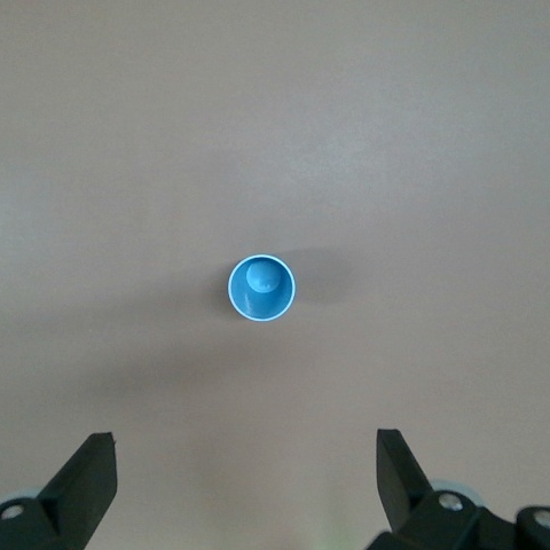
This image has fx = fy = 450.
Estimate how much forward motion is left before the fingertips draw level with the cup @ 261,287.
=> ~44.9 cm
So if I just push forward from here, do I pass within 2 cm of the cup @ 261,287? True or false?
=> true
